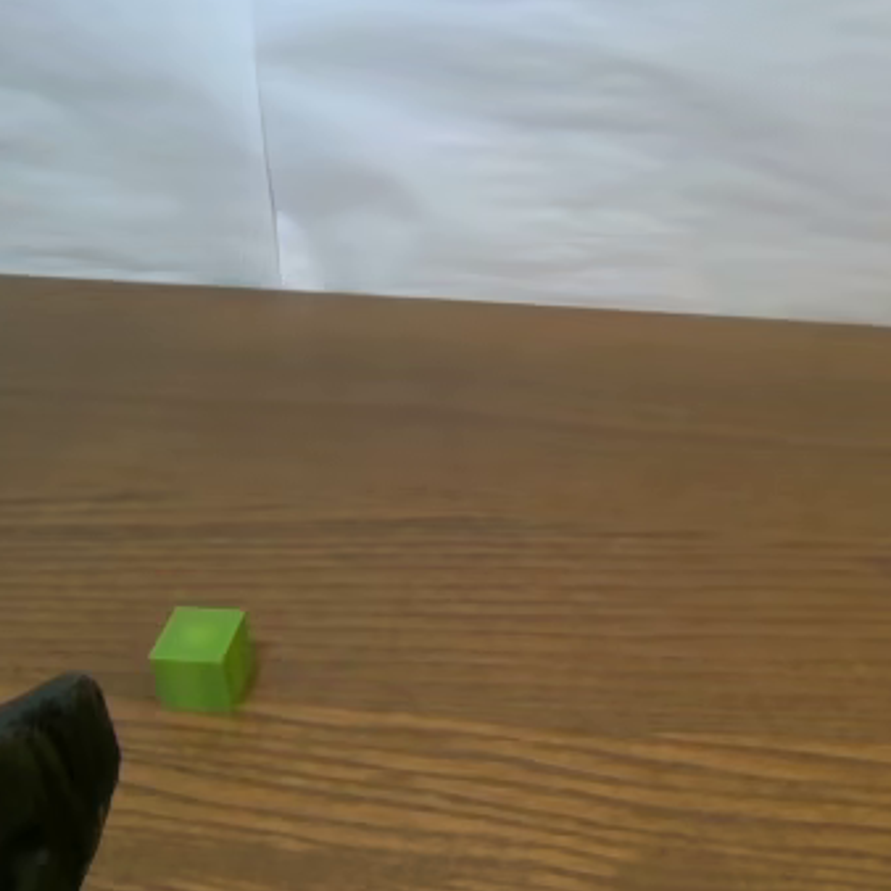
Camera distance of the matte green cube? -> 12.0 inches
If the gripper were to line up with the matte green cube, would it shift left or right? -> Left
